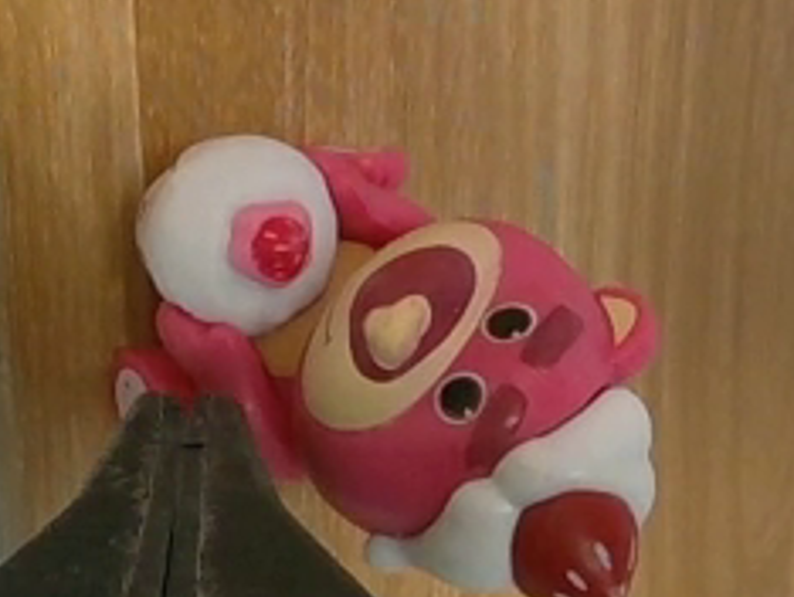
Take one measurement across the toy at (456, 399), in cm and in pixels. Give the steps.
Physical span ≈ 6.5 cm
Endpoints: (140, 213), (645, 511)
Span in the image = √((645 - 140)² + (511 - 213)²) = 586 px
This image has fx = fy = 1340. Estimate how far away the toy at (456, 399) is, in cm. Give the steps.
Depth = focal length · physical span / span in the image = 1340 · 6.5 / 586 = 14.9 cm
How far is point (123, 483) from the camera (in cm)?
11.2
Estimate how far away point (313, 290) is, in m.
0.157
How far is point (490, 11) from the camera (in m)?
0.194
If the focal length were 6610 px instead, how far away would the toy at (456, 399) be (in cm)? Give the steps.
Depth = focal length · physical span / span in the image = 6610 · 6.5 / 586 = 73.3 cm
